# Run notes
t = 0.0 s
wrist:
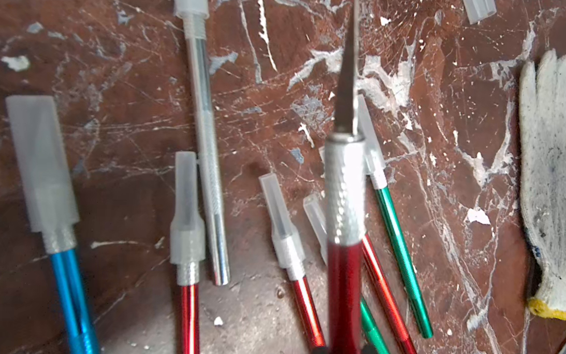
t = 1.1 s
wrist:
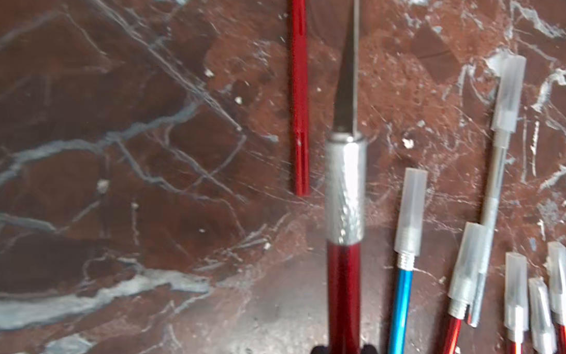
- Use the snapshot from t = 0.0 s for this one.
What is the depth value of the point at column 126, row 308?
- It's roughly 14.4 cm from the lens.
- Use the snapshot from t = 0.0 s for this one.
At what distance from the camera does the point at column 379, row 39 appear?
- The point at column 379, row 39 sits about 19.9 cm away.
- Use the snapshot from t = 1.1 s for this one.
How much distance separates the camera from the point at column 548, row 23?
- I'd say 19.2 cm.
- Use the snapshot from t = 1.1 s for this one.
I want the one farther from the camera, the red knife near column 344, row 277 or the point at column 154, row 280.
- That's the point at column 154, row 280.
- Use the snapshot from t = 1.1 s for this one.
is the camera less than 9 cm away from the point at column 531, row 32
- no
